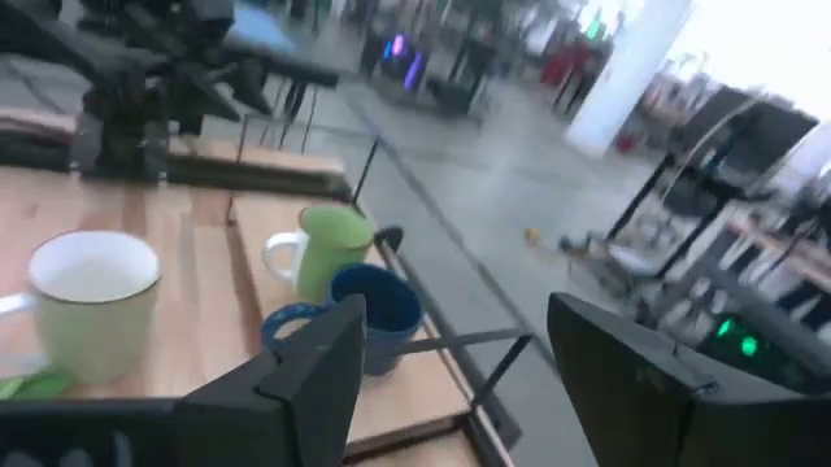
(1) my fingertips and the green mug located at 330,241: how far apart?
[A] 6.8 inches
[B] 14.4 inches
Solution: [B] 14.4 inches
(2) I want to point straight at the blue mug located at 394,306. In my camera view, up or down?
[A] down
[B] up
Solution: [A] down
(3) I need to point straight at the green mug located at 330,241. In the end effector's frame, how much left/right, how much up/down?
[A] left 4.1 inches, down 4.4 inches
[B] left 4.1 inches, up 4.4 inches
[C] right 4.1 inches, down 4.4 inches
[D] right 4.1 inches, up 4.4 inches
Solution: [A] left 4.1 inches, down 4.4 inches
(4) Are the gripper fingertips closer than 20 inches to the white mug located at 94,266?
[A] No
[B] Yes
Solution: [B] Yes
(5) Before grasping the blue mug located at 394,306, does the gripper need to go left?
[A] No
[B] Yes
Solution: [B] Yes
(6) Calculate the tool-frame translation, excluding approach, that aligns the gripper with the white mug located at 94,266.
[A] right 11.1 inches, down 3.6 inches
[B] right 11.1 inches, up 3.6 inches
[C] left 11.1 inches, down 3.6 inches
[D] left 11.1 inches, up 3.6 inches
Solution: [C] left 11.1 inches, down 3.6 inches
